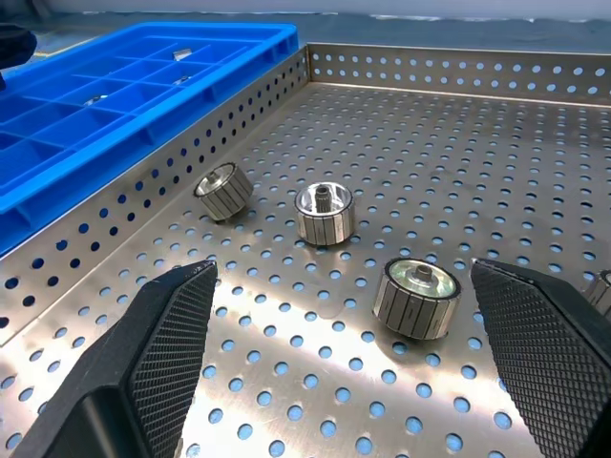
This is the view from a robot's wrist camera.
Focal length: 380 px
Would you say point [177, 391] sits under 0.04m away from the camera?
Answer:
No
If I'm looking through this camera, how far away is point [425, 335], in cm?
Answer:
17.7cm
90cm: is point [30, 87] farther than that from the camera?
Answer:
No
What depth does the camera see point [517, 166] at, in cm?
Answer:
29.4cm
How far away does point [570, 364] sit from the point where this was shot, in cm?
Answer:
6.6cm
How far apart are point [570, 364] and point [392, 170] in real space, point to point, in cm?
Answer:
25.7cm
